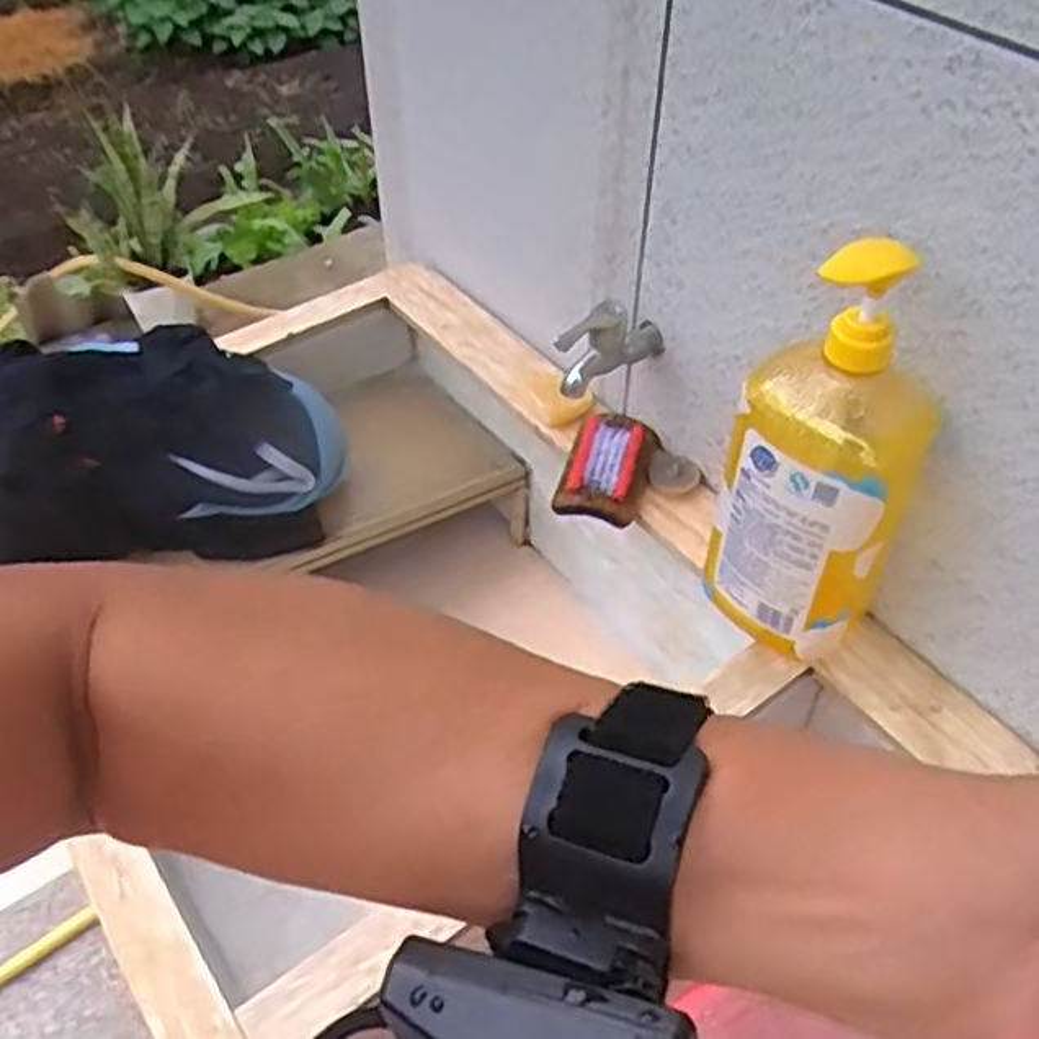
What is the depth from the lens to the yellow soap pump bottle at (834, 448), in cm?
60.5
